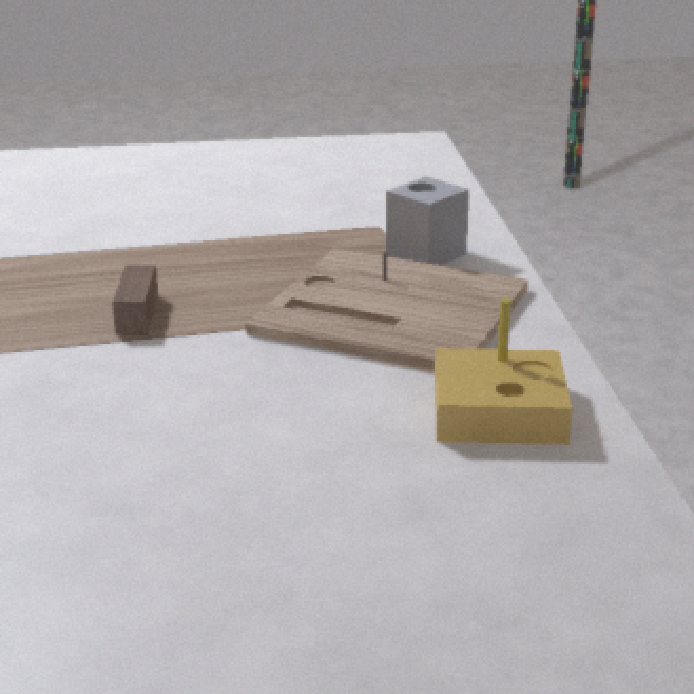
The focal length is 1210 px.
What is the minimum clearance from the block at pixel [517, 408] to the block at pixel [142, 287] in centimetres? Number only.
28.3

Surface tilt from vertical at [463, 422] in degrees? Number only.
0

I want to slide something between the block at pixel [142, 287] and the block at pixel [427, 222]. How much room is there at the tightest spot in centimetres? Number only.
25.5

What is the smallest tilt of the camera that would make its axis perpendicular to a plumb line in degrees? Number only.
27

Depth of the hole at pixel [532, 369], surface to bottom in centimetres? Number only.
0.3

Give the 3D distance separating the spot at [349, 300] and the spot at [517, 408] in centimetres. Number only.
28.2

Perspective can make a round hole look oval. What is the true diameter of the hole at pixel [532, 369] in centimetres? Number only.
3.4

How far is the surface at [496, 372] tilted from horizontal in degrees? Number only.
1

